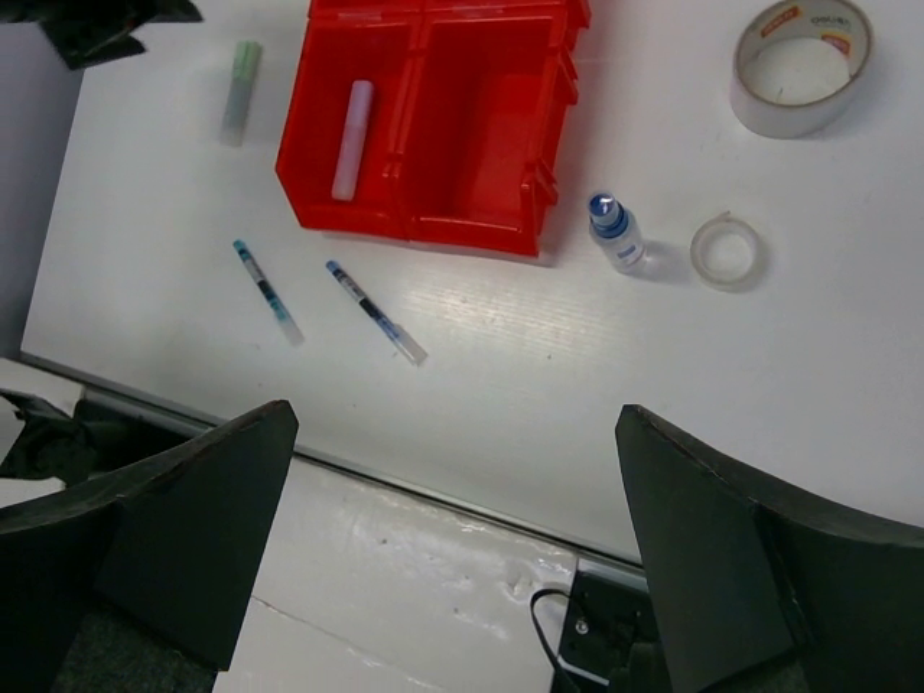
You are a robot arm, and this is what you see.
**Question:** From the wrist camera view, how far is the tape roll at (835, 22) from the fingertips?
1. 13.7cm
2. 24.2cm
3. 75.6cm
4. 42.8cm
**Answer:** 4

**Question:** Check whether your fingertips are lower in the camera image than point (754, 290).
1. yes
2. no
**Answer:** 1

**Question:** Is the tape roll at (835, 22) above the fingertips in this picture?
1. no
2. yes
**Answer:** 2

